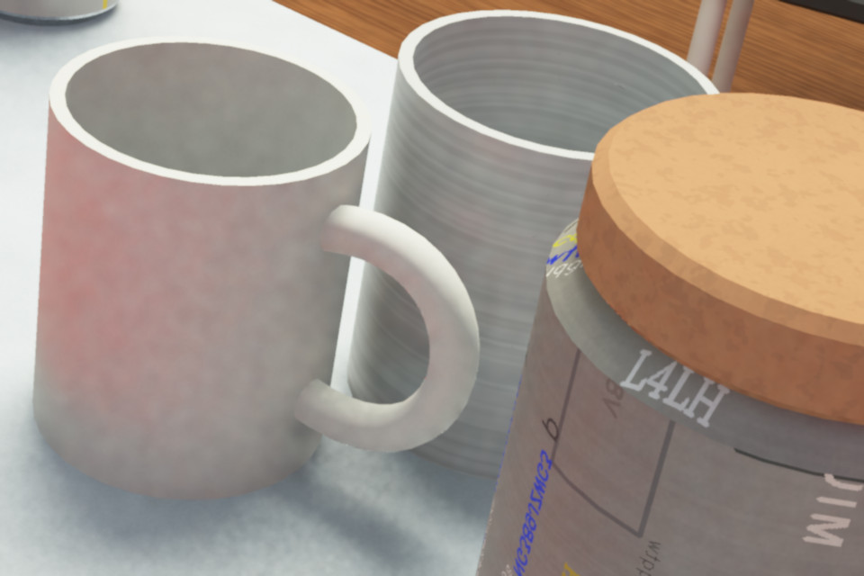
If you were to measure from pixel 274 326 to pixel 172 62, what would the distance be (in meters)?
0.069

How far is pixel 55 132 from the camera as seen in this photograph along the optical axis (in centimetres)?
35.5

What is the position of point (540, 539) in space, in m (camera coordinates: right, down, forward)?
(0.016, 0.037, 0.263)

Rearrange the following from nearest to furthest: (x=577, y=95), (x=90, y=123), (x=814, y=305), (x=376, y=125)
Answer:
(x=814, y=305), (x=90, y=123), (x=577, y=95), (x=376, y=125)

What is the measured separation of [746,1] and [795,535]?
221.8 cm

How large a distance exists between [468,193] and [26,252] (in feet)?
0.449

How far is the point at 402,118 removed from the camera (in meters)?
0.382

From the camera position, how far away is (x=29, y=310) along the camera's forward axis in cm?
43.1

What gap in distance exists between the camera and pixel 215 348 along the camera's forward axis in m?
0.361

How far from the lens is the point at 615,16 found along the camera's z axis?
300.1cm

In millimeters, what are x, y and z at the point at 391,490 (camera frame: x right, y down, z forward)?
(-9, 44, 395)

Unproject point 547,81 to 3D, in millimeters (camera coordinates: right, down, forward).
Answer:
(28, -49, 428)

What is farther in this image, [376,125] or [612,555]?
[376,125]

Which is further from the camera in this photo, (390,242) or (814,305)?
(390,242)

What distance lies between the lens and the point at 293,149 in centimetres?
40.0

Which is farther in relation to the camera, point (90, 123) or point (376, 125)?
point (376, 125)

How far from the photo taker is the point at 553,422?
256 mm

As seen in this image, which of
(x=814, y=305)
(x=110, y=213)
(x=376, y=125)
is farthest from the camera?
(x=376, y=125)

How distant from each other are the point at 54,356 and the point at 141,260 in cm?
4.0

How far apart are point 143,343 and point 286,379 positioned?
0.032 m

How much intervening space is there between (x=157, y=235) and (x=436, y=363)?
6.0cm

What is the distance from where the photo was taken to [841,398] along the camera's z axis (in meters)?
0.229

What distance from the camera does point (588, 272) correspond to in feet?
0.821
